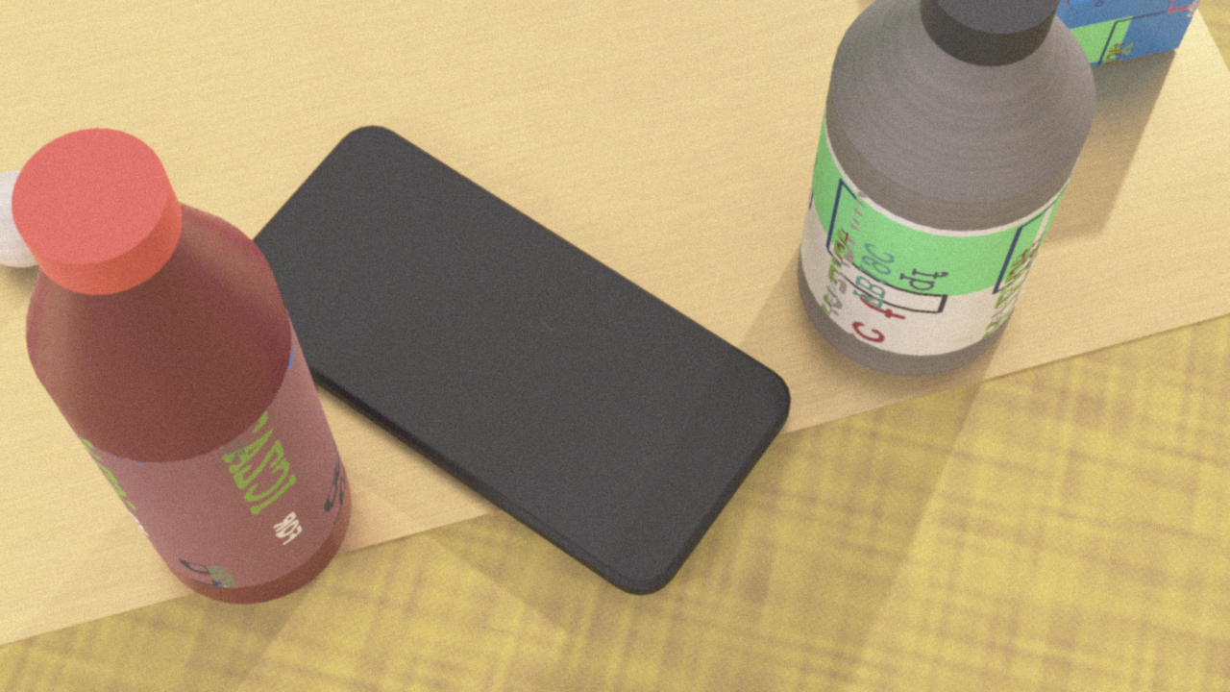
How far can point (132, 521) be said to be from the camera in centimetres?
52.5

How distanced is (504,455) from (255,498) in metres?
0.090

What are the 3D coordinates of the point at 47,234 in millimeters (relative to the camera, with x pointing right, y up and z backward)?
(-108, 21, -363)

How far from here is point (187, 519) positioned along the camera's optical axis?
17.84 inches

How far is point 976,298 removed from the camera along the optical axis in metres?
0.500

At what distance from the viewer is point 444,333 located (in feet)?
1.770

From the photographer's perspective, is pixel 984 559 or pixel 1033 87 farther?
pixel 984 559

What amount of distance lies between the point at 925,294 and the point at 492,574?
139 mm

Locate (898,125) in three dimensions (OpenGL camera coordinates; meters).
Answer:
(0.067, 0.052, -0.446)

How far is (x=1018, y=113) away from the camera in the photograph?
0.439 meters

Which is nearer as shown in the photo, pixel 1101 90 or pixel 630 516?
pixel 630 516

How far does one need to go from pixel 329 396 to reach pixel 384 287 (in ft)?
0.114

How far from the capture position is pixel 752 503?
1.729 feet

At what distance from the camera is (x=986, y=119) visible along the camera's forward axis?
43.8 cm

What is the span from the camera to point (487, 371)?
0.534 m

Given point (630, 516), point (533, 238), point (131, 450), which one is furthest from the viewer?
point (533, 238)

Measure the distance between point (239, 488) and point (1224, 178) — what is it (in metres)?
0.308
